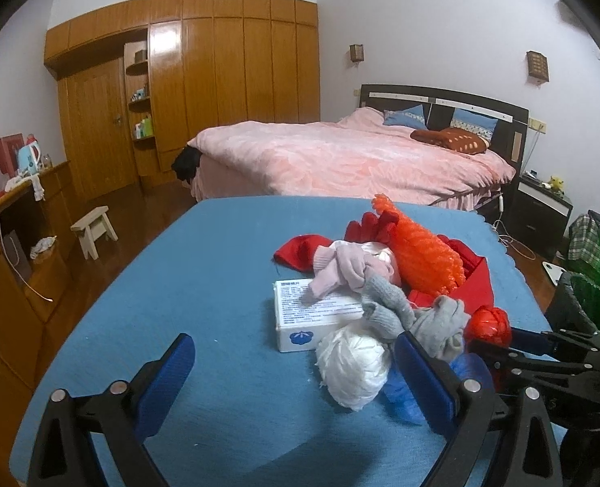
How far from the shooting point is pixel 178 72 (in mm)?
2053

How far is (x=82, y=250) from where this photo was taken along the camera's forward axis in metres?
1.317

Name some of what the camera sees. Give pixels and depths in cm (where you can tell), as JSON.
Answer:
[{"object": "blue-covered table", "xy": [213, 270], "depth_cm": 28.6}, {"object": "small stool", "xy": [94, 229], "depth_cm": 123.6}, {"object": "white box", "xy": [294, 319], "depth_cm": 17.8}, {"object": "wooden wardrobe", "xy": [213, 79], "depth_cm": 232.5}, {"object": "crumpled white ball", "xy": [353, 368], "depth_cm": 13.7}, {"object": "wooden desk", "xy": [7, 245]}]

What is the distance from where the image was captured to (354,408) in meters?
0.135

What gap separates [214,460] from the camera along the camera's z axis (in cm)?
10.6

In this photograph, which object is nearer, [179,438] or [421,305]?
[179,438]

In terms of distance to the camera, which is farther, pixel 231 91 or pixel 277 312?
pixel 231 91

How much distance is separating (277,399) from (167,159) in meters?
2.986

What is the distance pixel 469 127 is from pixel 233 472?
2290mm

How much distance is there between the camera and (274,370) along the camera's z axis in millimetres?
172

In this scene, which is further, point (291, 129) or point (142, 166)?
point (142, 166)

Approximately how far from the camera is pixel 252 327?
0.211 m

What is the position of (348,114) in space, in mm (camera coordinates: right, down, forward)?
(636, -1701, 2909)

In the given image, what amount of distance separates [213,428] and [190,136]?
301.6 centimetres

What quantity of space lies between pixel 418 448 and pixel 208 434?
0.143 meters

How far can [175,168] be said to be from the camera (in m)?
1.566

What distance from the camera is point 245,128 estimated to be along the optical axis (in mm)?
1511

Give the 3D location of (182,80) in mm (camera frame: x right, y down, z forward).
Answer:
(-1292, -1870, 2132)
